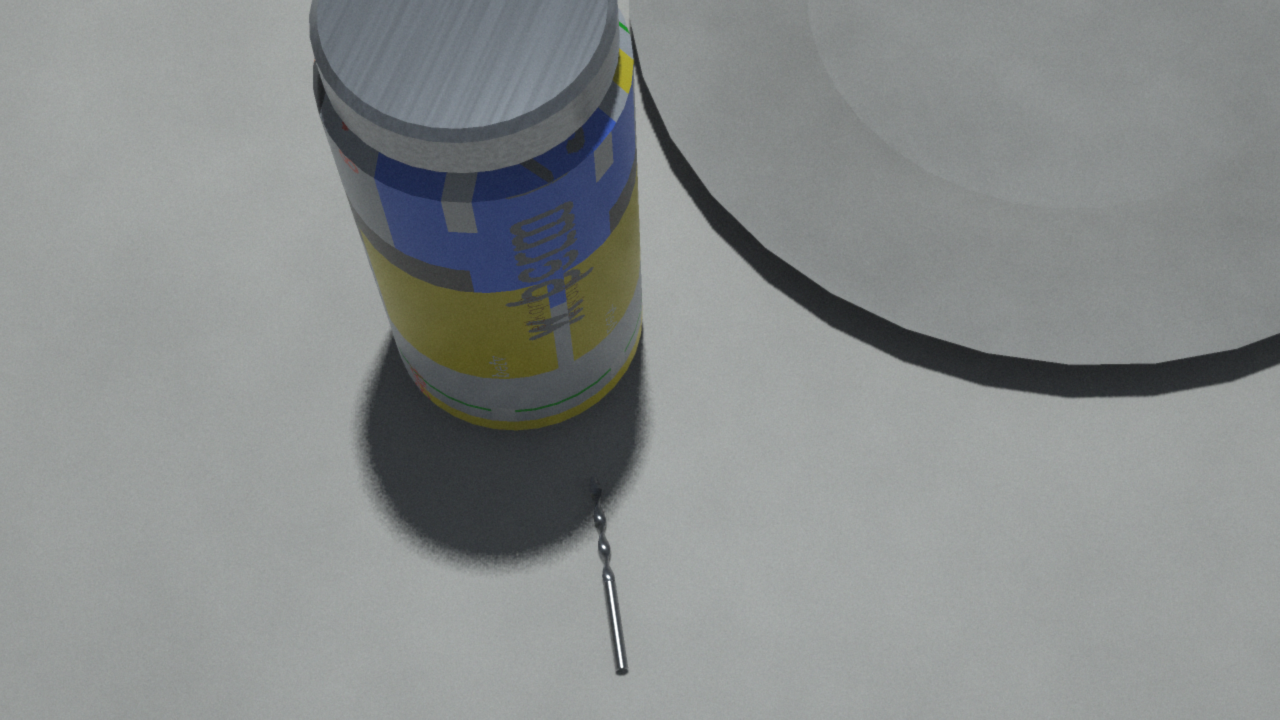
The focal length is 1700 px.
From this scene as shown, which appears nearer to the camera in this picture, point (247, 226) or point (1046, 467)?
point (1046, 467)

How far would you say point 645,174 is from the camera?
1.609ft

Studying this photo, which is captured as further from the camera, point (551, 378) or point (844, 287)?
point (844, 287)

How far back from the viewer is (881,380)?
0.461m

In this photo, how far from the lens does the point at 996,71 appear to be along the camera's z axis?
49.9 centimetres

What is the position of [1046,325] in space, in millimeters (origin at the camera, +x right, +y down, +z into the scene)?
(108, -9, 453)

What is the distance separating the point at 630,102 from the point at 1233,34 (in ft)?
0.763

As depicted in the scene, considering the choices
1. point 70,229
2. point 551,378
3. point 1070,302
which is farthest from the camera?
point 70,229

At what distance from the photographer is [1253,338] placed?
0.449 meters

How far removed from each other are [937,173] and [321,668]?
21.8 centimetres

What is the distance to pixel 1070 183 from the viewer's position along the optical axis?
0.482 m

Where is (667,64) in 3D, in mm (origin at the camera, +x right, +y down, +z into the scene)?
(8, -85, 490)

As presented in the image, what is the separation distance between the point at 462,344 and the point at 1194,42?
0.245 m

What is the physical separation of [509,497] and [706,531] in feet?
0.173

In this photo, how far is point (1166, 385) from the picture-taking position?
45.9cm

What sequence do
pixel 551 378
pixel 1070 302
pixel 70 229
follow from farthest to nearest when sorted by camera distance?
pixel 70 229, pixel 1070 302, pixel 551 378

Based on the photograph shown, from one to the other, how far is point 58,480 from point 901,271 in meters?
0.233

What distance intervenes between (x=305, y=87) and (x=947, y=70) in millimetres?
190

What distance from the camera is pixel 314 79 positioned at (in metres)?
0.357

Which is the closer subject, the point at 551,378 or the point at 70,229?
the point at 551,378

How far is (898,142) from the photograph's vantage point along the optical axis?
1.604 ft

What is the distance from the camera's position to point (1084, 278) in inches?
18.15

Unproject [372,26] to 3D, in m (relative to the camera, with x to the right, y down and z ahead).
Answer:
(-0.053, -0.066, 0.338)
